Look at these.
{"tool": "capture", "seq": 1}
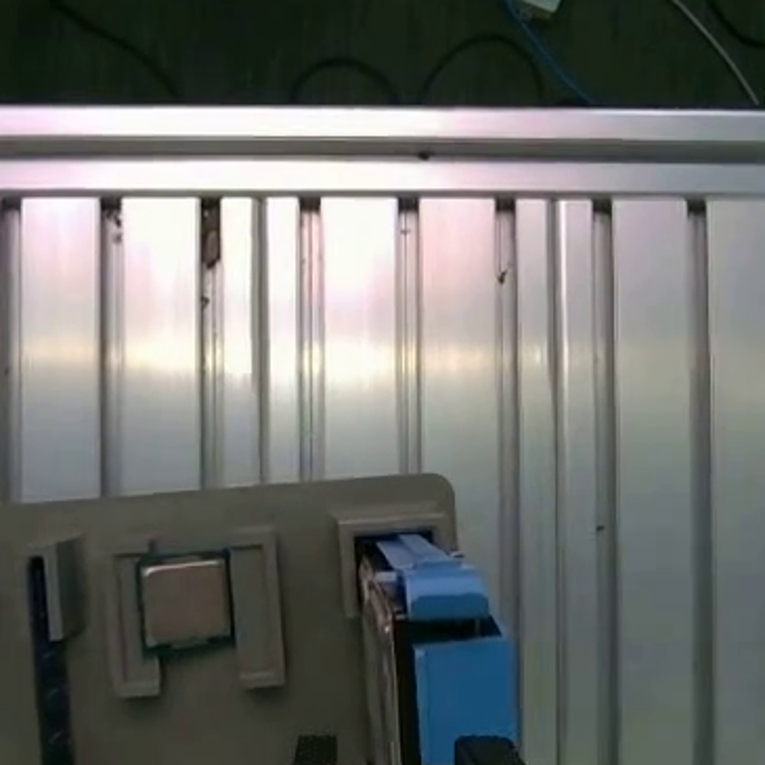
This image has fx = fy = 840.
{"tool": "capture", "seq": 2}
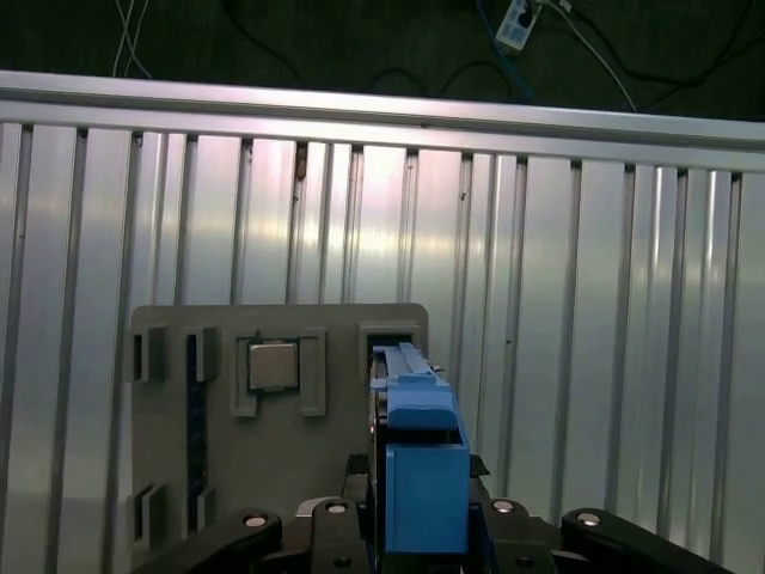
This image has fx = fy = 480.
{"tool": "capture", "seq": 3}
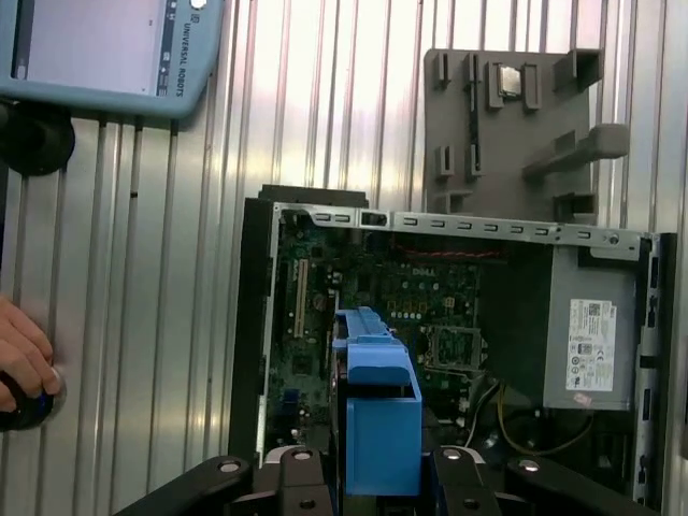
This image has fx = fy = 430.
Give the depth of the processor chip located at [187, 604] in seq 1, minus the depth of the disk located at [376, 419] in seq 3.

193 millimeters

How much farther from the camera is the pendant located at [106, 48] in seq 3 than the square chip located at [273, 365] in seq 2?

137 millimeters

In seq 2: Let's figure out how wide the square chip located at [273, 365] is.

approx. 33 millimeters

